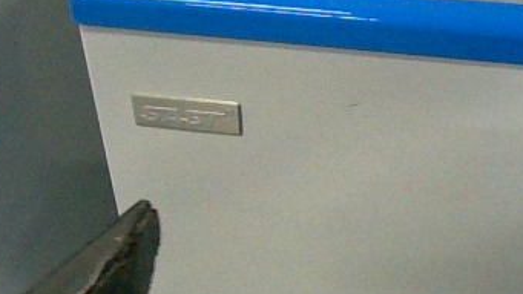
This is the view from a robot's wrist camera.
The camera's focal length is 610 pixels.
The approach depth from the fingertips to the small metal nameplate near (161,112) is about 25.7 cm.
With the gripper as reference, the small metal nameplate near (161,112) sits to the left.
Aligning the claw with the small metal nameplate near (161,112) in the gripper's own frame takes 11.0 cm to the left and 13.4 cm down.
